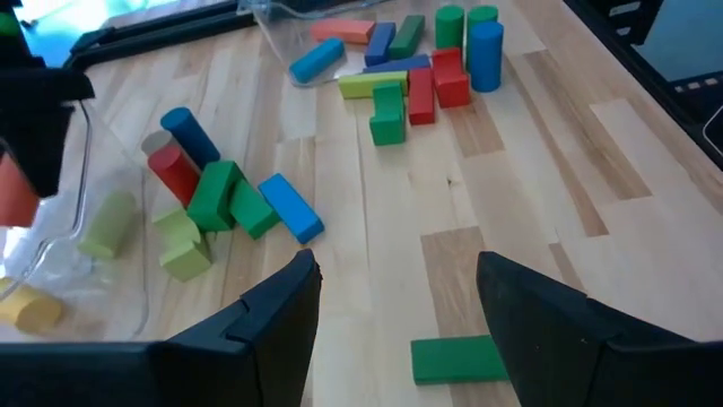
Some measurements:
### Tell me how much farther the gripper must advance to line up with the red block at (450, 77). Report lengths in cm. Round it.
29

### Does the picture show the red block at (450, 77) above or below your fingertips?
above

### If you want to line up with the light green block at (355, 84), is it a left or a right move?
left

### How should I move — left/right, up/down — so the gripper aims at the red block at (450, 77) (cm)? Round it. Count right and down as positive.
7, -5

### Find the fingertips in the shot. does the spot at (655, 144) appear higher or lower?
higher

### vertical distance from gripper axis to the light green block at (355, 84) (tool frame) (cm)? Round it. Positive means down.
-5

